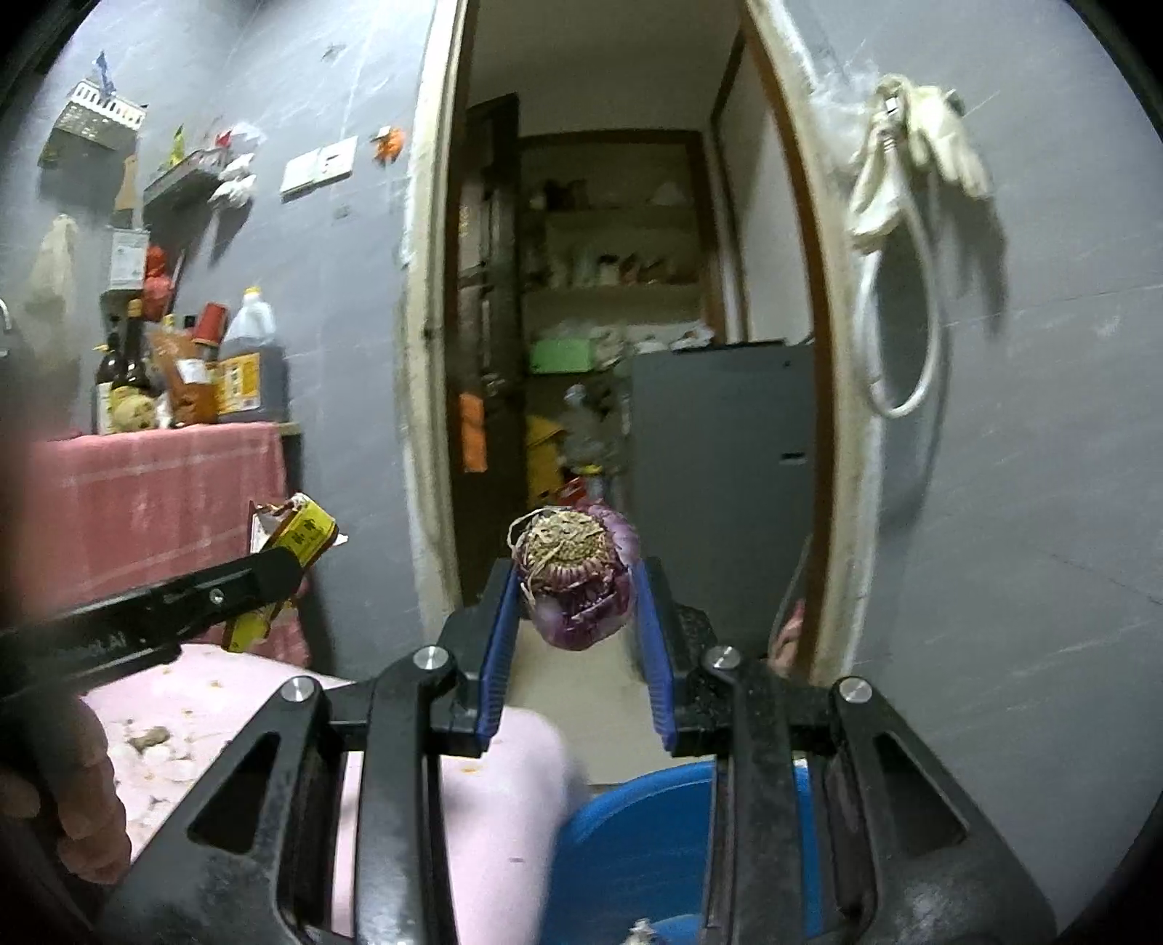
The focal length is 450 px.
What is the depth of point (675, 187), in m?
1.758
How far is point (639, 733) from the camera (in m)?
0.892
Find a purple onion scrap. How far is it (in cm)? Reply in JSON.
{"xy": [575, 559], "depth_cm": 10.9}
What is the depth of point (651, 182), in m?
1.778
